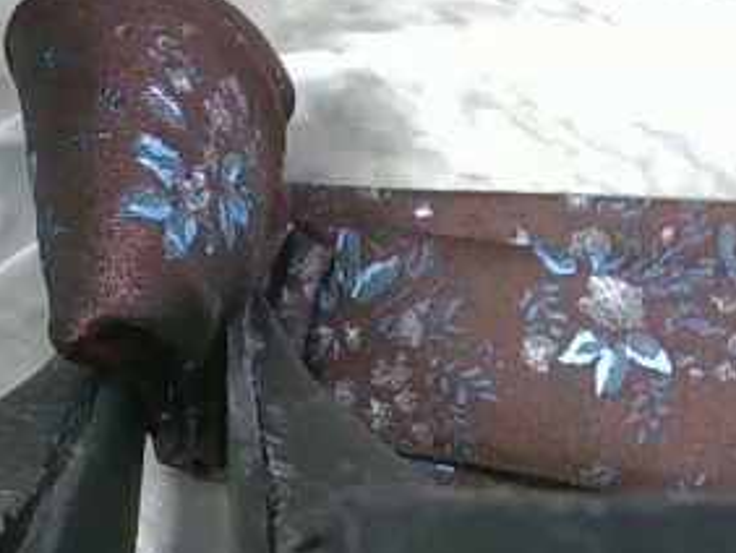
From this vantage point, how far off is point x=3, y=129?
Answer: around 0.172 m
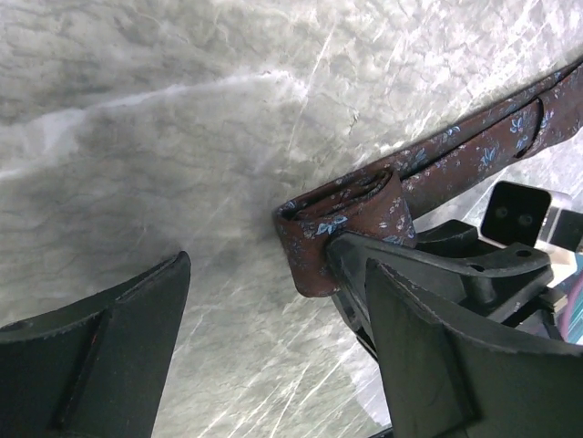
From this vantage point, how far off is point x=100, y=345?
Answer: around 0.081 m
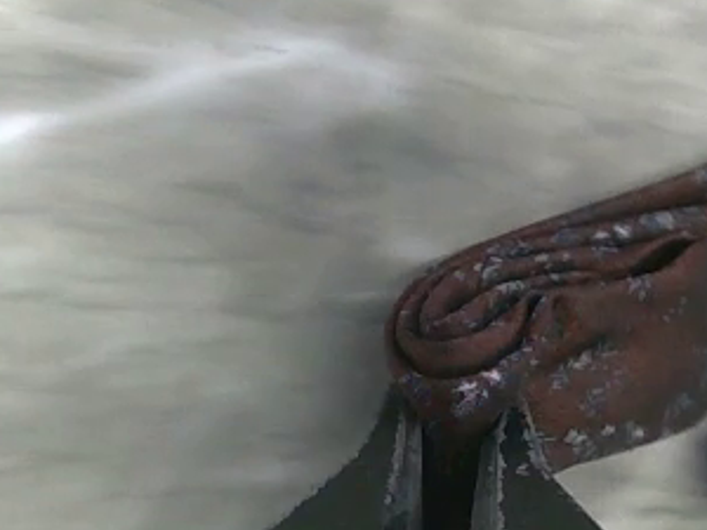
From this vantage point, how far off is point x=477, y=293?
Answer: around 0.146 m
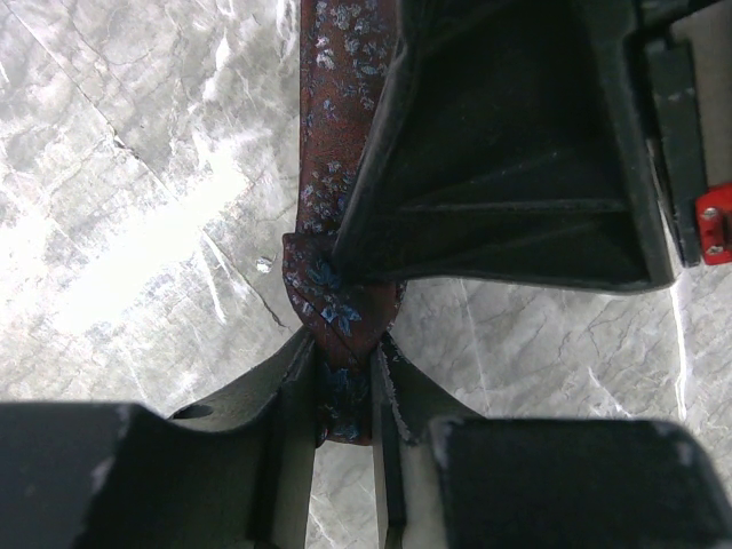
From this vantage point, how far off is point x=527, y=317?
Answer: around 0.162 m
